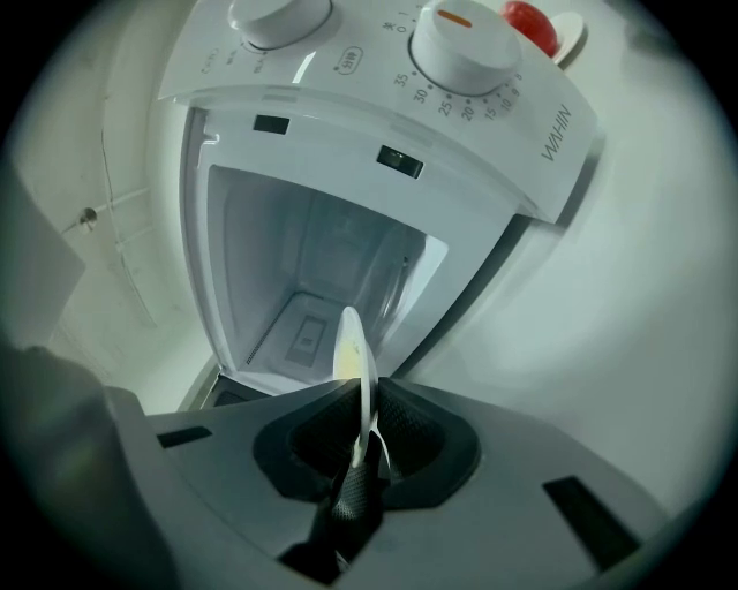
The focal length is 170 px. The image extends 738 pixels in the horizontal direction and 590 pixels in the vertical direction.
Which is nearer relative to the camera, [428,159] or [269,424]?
[269,424]

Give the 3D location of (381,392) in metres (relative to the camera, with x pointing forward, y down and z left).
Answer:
(0.095, 0.059, -0.007)

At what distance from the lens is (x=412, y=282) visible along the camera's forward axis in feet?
0.498

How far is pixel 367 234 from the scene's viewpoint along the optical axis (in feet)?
1.161

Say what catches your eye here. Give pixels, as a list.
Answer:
- plate (353,345)

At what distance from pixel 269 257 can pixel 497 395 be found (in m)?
0.327

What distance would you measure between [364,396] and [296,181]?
13.6 centimetres

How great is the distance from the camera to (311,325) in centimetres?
39.6

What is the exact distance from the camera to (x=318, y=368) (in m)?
0.309

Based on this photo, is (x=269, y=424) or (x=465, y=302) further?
(x=465, y=302)

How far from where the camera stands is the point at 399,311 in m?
0.157

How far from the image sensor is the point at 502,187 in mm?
78

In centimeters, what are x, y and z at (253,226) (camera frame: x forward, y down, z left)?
(17.2, -7.6, 13.3)

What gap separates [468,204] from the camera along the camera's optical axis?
0.090 m

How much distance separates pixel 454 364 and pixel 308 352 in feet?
0.959

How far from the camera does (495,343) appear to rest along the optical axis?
3.88 inches

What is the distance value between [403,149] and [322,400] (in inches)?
5.24

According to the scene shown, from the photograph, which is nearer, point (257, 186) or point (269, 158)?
point (269, 158)
